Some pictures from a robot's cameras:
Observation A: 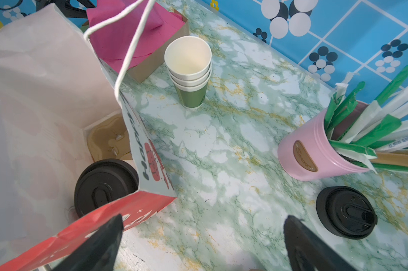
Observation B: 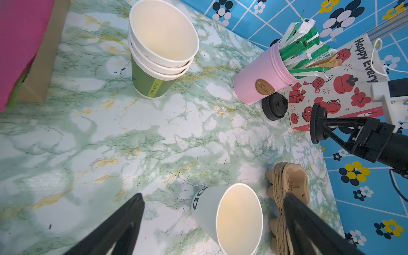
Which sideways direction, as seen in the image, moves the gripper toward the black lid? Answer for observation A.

right

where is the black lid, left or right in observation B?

right

